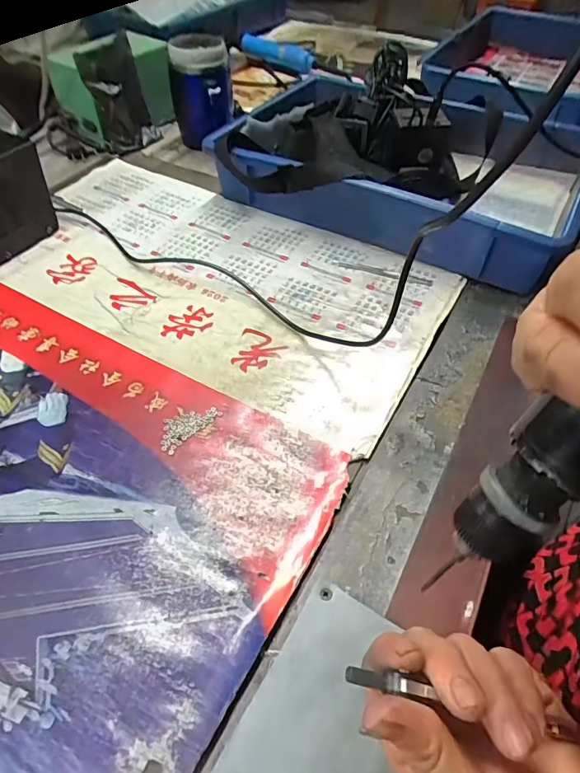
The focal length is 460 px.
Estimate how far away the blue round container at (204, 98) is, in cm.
65.8
